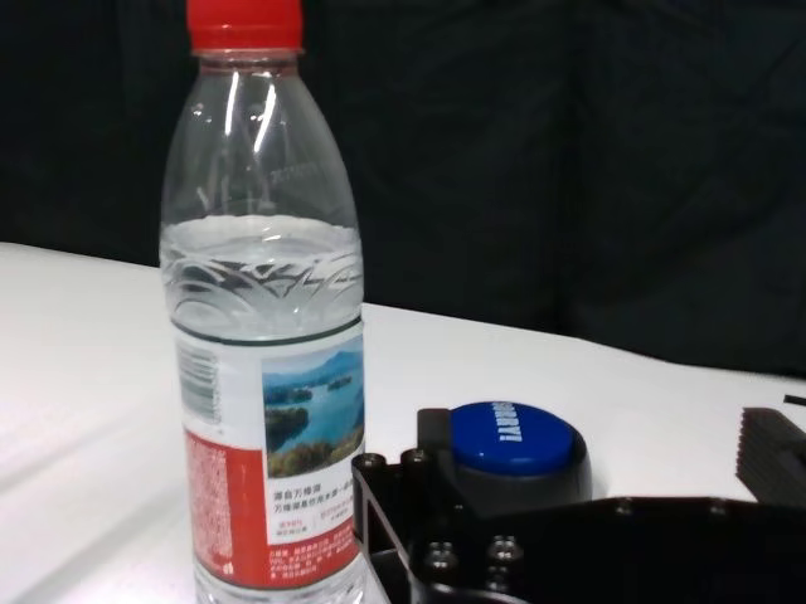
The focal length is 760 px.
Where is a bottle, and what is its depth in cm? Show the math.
Pixel: (261, 244)
Edge pixels: (168, 303), (361, 301)
Span in the image = √((361 - 168)² + (303 - 301)²) = 193 px
Real span ≈ 5.9 cm
Depth = focal length · real span / span in the image = 760 · 5.9 / 193 = 23.2 cm
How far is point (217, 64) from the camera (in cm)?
21.9
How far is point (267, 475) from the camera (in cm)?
24.1
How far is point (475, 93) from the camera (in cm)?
56.4
